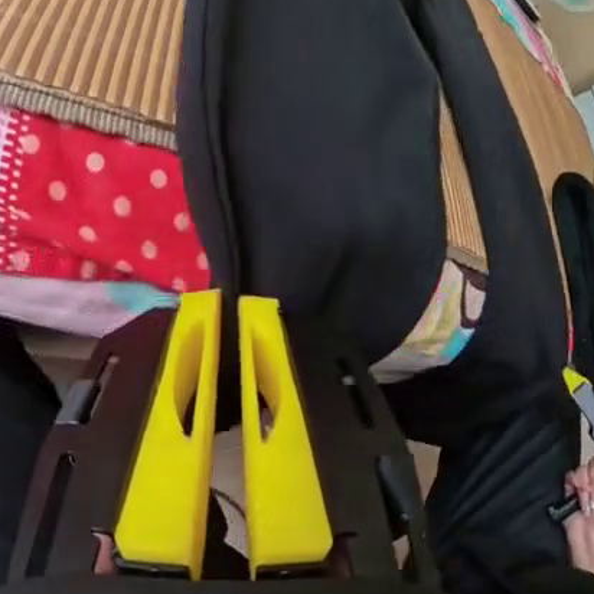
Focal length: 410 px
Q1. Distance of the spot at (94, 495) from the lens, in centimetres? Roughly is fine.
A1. 6 centimetres

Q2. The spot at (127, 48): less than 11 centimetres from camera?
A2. No

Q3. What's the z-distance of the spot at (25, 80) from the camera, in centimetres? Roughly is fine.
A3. 15 centimetres

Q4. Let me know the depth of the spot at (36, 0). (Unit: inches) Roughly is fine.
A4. 6 inches

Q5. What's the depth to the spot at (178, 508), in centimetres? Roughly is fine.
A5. 6 centimetres

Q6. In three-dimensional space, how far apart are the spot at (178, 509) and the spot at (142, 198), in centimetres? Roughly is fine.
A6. 17 centimetres

